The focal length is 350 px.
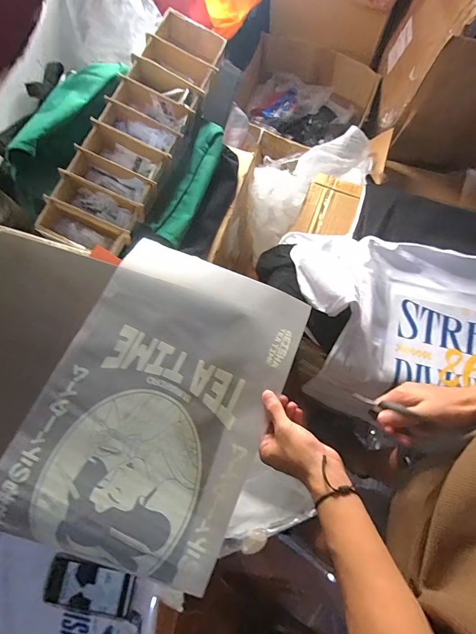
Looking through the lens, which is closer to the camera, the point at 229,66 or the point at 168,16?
the point at 168,16

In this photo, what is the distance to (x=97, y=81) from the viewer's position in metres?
0.776

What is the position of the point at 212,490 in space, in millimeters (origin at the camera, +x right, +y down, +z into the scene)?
(-34, 234, 472)

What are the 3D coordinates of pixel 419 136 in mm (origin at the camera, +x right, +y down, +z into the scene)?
(689, -685, 1324)

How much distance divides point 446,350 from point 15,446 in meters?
0.882

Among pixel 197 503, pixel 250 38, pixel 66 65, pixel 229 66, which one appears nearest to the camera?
pixel 197 503

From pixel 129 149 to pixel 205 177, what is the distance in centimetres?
18.0

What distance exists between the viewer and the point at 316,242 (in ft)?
3.022

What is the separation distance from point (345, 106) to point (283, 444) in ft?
5.149

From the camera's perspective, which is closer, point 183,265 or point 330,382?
point 183,265

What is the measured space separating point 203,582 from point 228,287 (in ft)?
1.304

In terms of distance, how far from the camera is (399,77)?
1270 millimetres

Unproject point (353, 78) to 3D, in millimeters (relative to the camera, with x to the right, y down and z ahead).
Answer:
(472, -979, 1429)

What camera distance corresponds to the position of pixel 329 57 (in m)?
1.400

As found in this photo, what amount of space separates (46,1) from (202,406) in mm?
1060

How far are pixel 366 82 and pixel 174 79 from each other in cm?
99.2

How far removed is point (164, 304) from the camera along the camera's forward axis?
0.540 metres

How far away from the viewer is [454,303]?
873 millimetres

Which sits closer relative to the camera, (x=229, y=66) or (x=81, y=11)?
(x=81, y=11)

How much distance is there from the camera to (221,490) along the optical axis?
0.472 m

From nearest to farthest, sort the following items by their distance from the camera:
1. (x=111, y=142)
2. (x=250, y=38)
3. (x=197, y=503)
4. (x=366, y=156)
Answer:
(x=197, y=503)
(x=111, y=142)
(x=366, y=156)
(x=250, y=38)

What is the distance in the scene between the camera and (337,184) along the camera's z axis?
0.988 meters

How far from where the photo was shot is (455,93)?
112.3 centimetres
